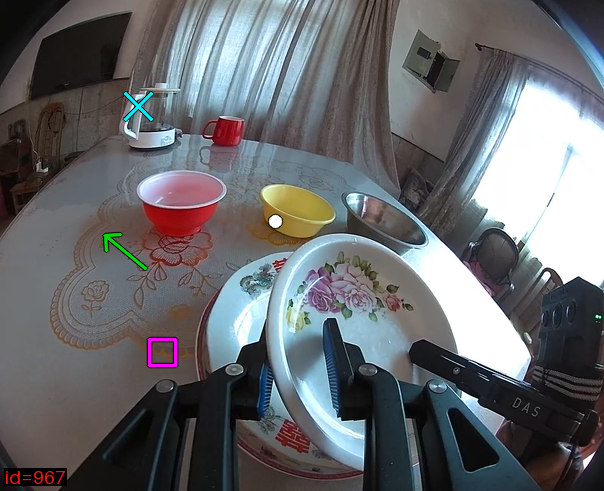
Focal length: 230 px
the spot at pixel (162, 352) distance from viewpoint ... 15.1 cm.
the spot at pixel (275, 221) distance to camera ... 31.1 cm.
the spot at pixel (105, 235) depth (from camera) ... 21.1 cm.
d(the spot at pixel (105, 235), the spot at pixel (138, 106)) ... 38.9 cm.
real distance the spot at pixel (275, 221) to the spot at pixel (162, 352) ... 21.8 cm.
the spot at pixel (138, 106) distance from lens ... 35.0 cm.
